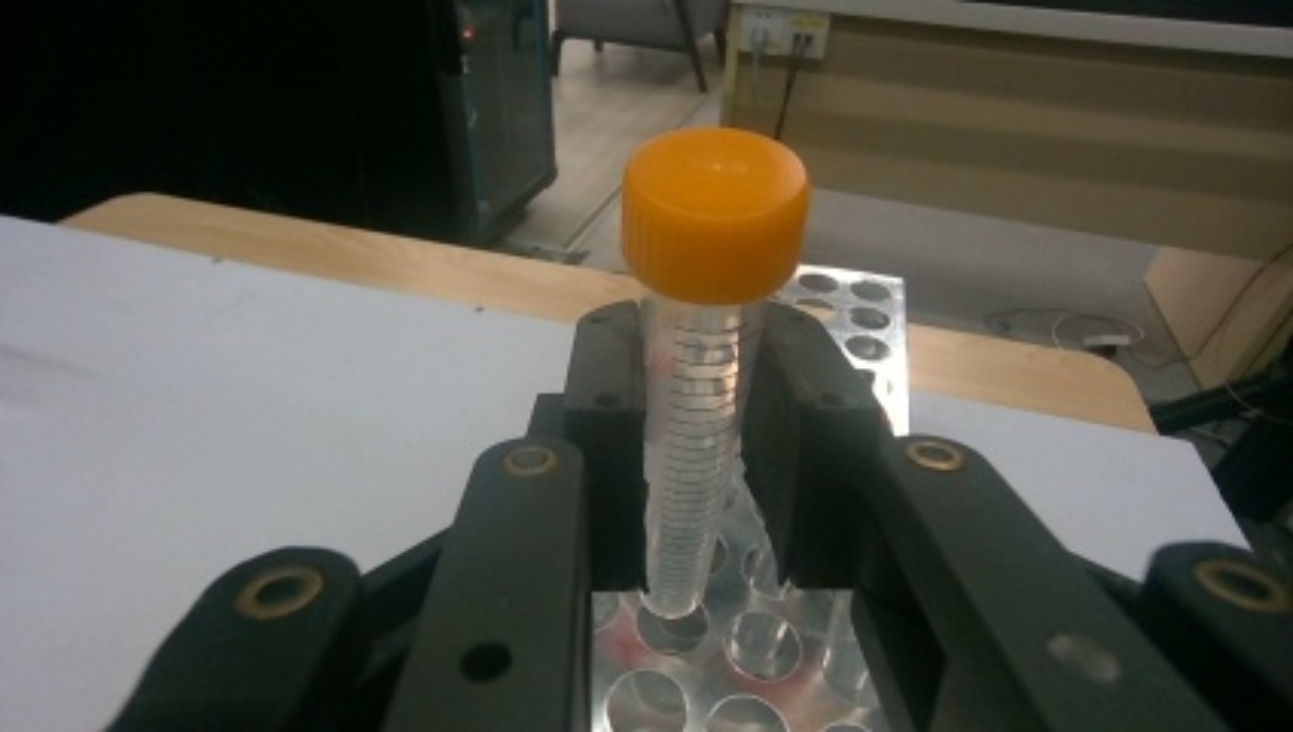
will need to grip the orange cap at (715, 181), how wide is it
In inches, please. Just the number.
0.7

